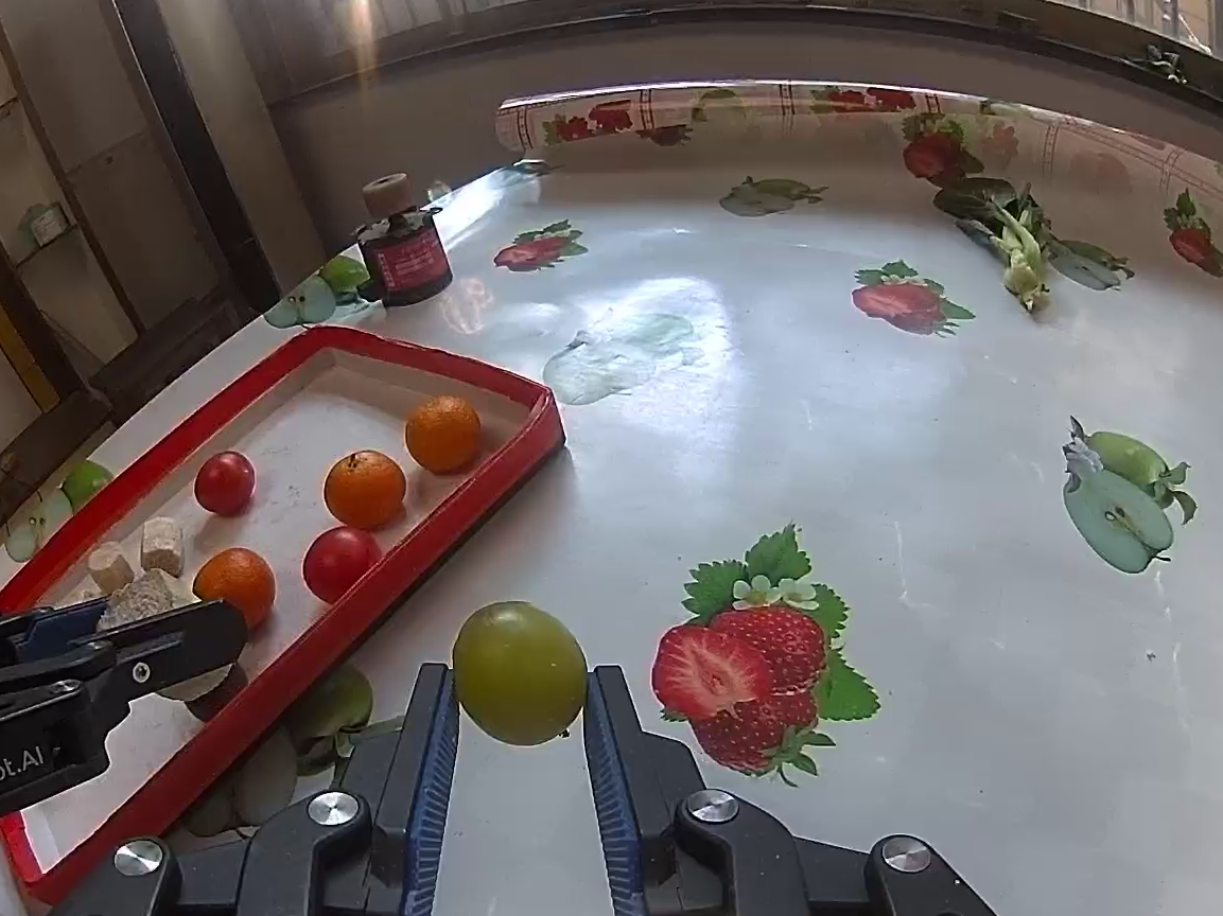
> To tow the beige chunk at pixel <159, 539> over to the cork lid, which way should the robot drag it, right or left?
Right
> If the beige chunk and the cork lid swapped places, would the beige chunk end up farther left in the picture?
No
> Viewed upside down, would the cork lid look lower in the photo than the green fruit at pixel <519, 668>?
Yes
> If the left and right halves of the photo were swapped, would the part of the red-rimmed tray at pixel <336, 391> end up in the left half?
No
> Starting at the camera, which would the arm touch after the longer straight move, the green fruit at pixel <519, 668> or the beige chunk?
The beige chunk
